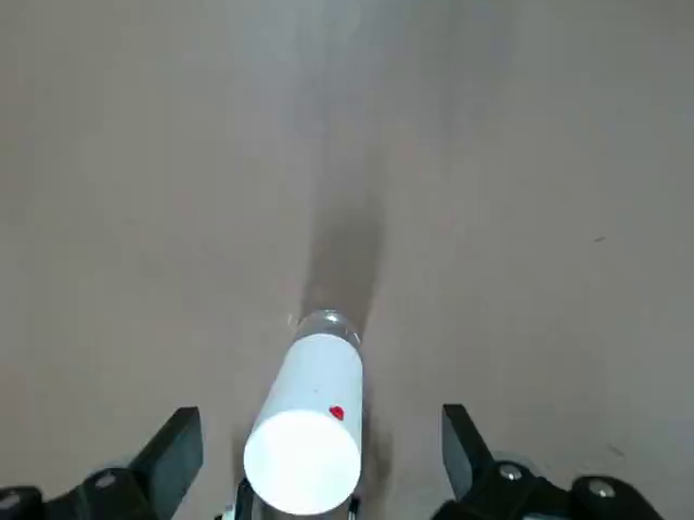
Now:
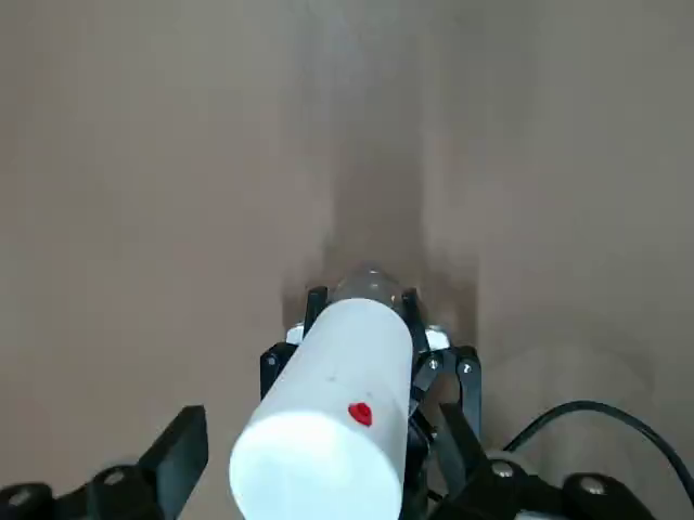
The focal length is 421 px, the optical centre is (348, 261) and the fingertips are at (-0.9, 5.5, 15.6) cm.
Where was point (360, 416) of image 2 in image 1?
[337, 414]
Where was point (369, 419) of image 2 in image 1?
[342, 416]
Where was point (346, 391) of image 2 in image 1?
[326, 398]
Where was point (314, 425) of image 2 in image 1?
[308, 418]
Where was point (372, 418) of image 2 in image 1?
[344, 416]
